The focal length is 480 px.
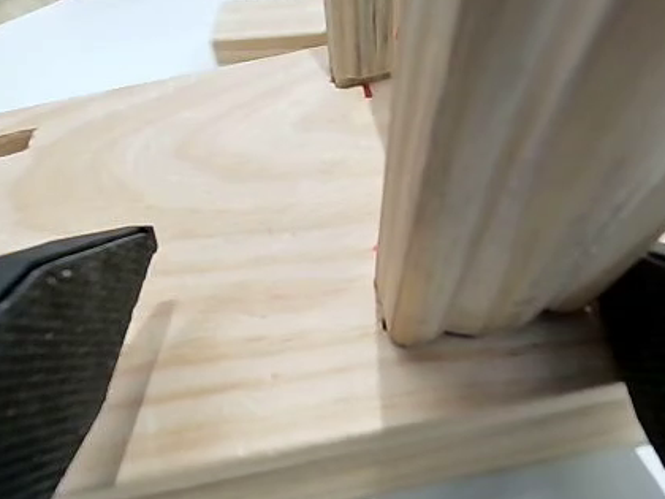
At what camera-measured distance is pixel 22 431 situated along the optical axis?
6.7 centimetres

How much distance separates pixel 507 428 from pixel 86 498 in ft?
0.236

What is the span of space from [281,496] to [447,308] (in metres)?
0.048

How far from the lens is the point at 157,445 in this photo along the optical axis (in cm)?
8.5

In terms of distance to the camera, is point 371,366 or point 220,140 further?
point 220,140

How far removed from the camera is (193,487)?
0.293 feet

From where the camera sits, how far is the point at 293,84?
0.148m

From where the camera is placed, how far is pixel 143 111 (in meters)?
0.150

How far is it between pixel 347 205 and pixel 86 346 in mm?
59

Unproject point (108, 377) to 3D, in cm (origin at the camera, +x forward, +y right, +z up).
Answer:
(8.5, -3.7, -2.1)

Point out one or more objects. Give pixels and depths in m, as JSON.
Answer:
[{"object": "leg", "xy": [547, 73], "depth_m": 0.048}]

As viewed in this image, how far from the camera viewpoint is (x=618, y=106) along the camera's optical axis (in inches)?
1.93

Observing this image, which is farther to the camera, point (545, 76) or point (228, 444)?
point (228, 444)

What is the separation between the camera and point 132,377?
9.4 cm

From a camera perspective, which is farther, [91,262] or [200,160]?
[200,160]

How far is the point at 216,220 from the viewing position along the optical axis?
0.117 meters

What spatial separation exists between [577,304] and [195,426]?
2.82 inches

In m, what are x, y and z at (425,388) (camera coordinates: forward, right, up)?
(0.086, 0.017, -0.025)
